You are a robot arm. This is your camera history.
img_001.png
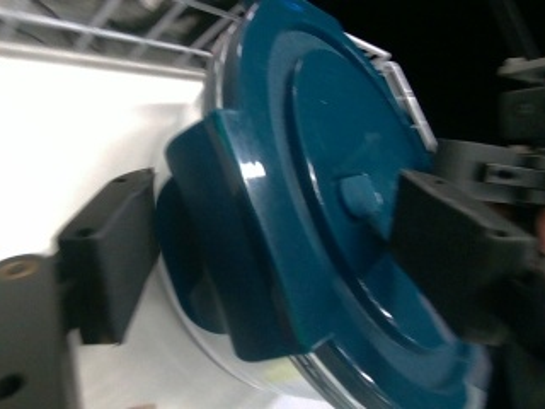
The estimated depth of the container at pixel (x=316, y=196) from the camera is 8.9 centimeters.
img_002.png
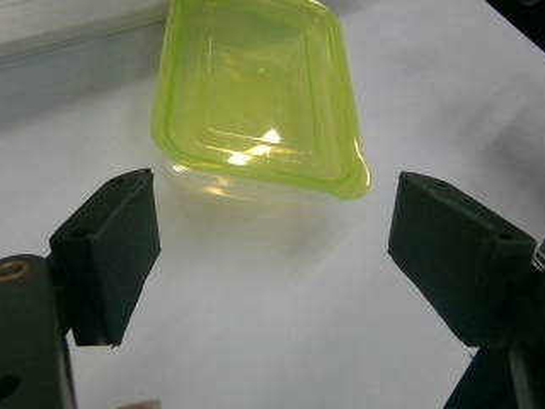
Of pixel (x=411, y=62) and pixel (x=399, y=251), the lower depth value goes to pixel (x=399, y=251).
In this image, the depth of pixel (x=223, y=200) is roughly 21.6 centimeters.
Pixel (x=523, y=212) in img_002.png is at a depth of 31.3 centimeters.
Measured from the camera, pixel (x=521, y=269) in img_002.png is 7.6 centimeters away.
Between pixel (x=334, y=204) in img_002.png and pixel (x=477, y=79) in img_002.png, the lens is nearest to pixel (x=334, y=204) in img_002.png.
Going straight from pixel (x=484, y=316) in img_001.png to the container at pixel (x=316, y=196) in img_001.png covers 4.3 centimeters.
